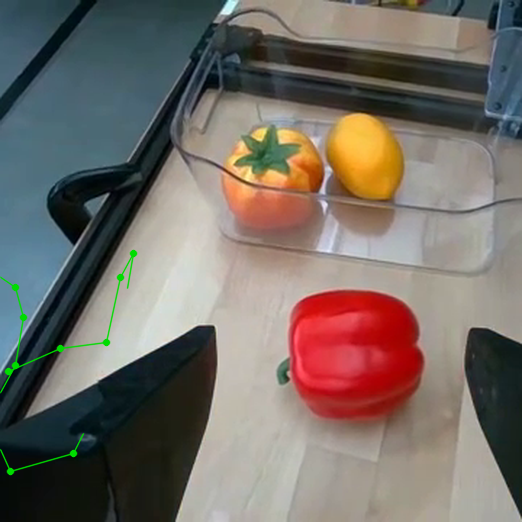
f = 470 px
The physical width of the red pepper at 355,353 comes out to 8 cm.
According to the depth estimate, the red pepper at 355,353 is 26 cm from the camera.
